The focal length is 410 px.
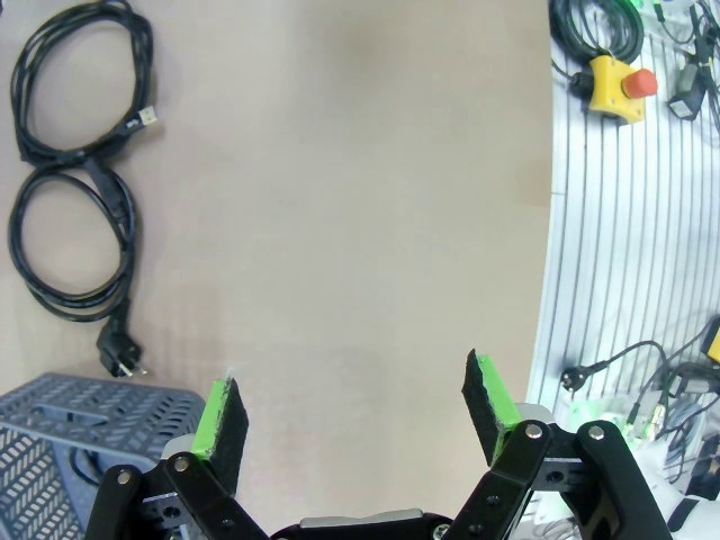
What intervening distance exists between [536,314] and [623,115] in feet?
1.05

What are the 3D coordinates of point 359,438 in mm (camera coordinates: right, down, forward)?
(-1, 149, 357)

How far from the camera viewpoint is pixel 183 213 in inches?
12.34

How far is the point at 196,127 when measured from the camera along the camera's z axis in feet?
0.99

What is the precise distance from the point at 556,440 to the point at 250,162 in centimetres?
29.3

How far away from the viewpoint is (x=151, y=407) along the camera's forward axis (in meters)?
0.29

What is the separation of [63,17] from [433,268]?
0.43m

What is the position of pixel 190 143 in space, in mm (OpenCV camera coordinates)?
(-140, -109, 305)

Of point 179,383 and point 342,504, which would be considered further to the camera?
point 342,504

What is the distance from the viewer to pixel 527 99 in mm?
320

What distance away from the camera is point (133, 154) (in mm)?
301

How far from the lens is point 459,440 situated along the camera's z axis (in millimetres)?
366

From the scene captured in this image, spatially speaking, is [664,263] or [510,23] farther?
[664,263]

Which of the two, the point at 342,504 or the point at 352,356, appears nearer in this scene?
the point at 352,356

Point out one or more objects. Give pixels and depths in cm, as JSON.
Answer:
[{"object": "black plug", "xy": [119, 353], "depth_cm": 30.0}]

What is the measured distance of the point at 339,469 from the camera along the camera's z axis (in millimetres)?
361

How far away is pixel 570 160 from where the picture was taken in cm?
47.8

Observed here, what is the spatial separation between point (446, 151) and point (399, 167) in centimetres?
4.2
